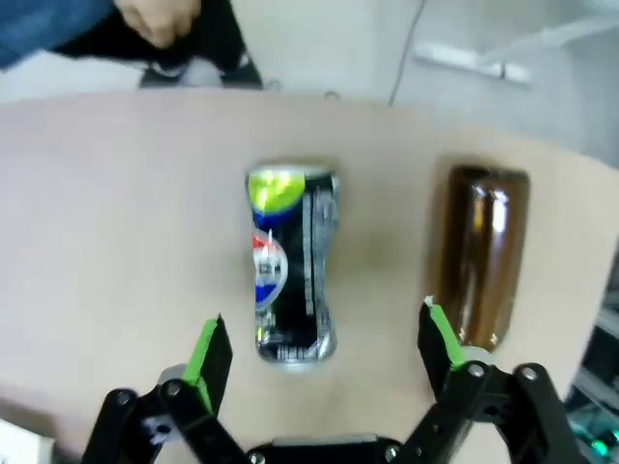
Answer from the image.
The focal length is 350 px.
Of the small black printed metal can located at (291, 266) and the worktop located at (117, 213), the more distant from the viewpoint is the worktop.
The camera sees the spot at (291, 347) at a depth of 19 cm.
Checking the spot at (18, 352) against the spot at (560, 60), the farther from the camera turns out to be the spot at (560, 60).
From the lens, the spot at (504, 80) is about 102 cm away.
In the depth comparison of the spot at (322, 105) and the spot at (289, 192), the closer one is the spot at (289, 192).
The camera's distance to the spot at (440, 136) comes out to 22 cm.
